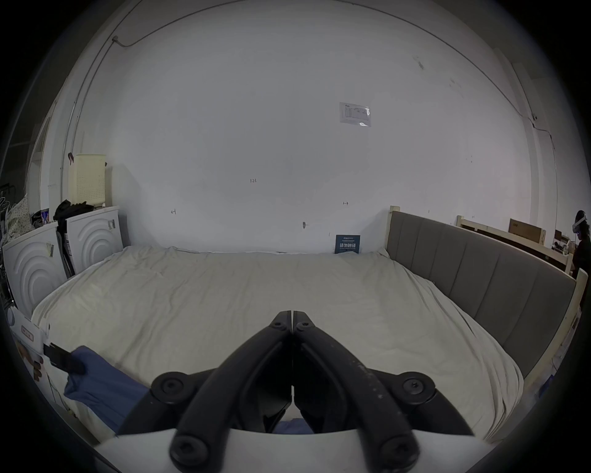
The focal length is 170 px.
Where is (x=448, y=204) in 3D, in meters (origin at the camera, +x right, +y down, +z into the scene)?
(1.317, -0.284, 1.106)

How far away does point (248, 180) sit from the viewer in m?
1.07

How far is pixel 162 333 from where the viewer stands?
0.36 meters

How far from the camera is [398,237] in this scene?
0.94 metres

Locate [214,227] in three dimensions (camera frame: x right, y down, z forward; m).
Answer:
(-0.569, -0.067, 1.131)

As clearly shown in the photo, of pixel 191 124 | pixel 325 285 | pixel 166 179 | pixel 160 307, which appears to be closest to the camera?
pixel 160 307

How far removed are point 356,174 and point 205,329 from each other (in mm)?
1153

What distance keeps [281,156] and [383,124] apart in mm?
768

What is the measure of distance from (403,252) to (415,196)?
21.48 inches

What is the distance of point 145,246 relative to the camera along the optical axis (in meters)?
1.01

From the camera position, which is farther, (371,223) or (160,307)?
(371,223)

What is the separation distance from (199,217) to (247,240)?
39.0 centimetres

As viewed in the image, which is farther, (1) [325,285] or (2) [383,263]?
(2) [383,263]

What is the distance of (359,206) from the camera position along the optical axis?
3.676 ft

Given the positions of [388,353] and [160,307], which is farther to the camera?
[160,307]

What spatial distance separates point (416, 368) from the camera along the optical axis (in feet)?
0.93

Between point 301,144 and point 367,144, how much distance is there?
1.486 ft

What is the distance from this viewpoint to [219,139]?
986mm

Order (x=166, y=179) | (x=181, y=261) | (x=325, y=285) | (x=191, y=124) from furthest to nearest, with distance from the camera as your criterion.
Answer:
(x=166, y=179)
(x=191, y=124)
(x=181, y=261)
(x=325, y=285)

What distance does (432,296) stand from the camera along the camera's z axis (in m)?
0.52

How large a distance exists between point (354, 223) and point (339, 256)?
26.4 centimetres

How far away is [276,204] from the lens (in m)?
1.11

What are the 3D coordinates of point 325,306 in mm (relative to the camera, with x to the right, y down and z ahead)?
(101, 239, 569)
